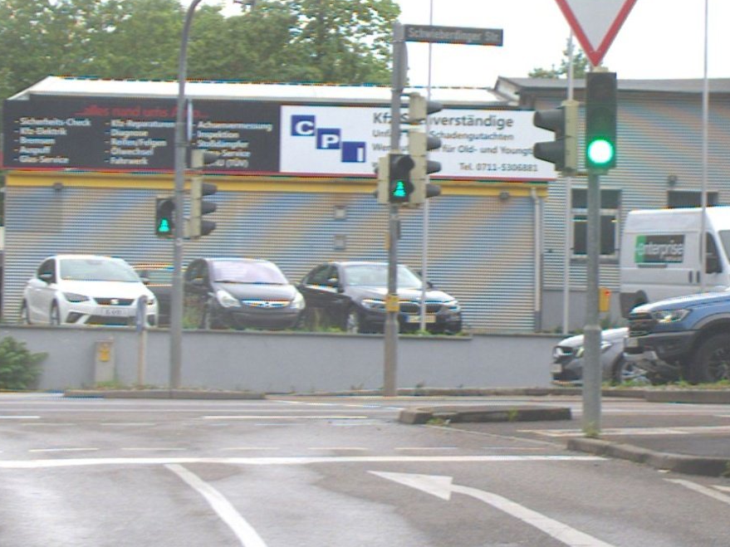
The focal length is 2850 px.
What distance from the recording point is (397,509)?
15838mm

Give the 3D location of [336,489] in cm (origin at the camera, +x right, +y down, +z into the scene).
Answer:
(-17, 129, 1718)

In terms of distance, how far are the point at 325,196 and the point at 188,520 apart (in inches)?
1941

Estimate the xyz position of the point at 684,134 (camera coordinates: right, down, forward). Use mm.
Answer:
(7801, -3377, 69680)

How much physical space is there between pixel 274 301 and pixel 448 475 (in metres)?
29.0

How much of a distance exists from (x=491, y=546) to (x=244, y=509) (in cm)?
210

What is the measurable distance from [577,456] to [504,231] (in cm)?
4417

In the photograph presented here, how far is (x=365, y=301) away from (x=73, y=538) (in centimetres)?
3330

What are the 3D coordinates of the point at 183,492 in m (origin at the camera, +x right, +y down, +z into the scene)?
(-1.08, 1.29, 16.79)

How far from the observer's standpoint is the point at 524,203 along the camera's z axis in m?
64.5

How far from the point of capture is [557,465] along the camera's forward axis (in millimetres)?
19482

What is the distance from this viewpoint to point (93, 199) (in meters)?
64.2

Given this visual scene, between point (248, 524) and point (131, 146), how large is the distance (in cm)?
4948

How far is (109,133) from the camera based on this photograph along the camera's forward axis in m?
64.1

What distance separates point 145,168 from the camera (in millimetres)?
64090

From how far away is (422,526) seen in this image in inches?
592

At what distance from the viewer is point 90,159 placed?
6403 centimetres

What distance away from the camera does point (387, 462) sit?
19537 millimetres
